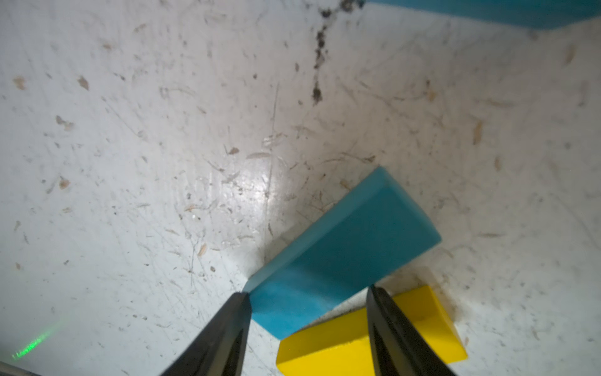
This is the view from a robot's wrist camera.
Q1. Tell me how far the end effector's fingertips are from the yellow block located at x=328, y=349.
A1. 0.033 meters.

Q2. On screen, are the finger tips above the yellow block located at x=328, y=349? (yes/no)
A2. Yes.

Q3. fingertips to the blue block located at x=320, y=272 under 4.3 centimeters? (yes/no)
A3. Yes.

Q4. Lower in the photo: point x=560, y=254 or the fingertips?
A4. The fingertips.

